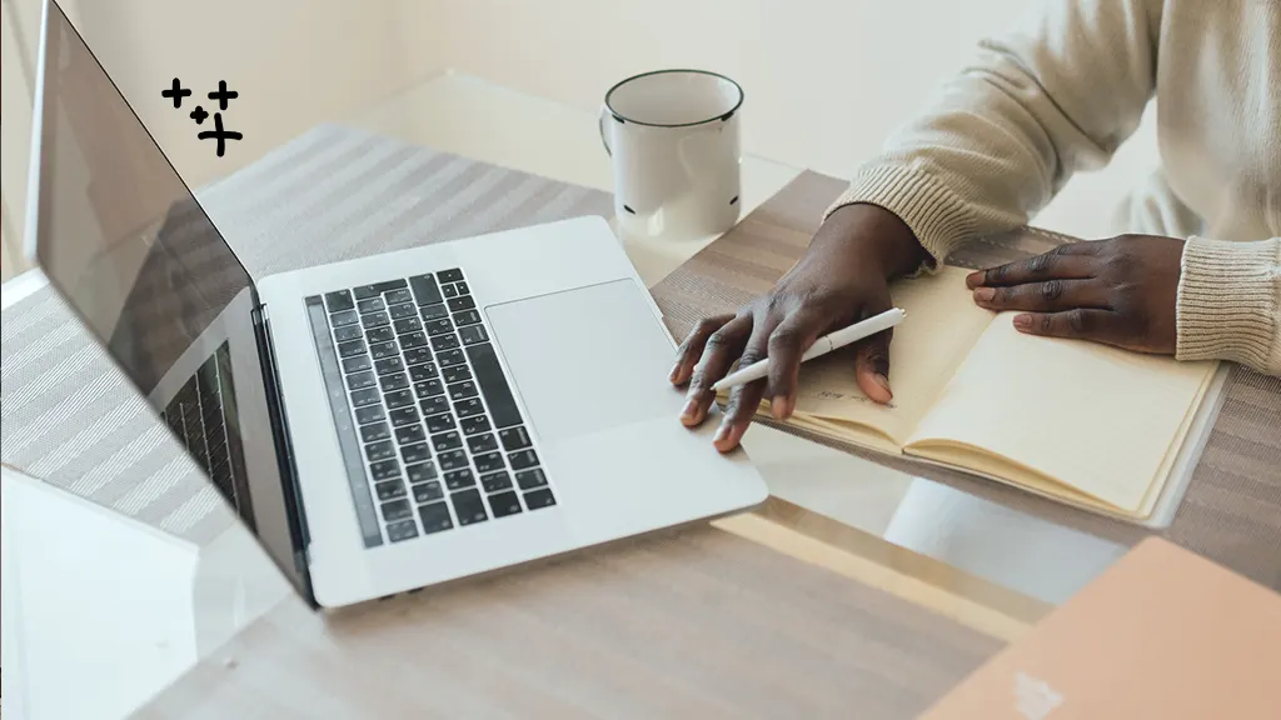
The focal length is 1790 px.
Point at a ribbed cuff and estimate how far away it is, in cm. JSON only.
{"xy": [912, 205], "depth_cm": 119.0}
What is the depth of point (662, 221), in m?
1.261
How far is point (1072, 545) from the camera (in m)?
0.960
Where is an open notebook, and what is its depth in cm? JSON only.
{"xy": [1017, 405], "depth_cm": 103.6}
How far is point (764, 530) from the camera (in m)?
0.980
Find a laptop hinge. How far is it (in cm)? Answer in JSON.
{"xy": [284, 450], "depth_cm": 103.4}
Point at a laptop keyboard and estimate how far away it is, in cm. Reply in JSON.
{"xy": [424, 409], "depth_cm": 105.7}
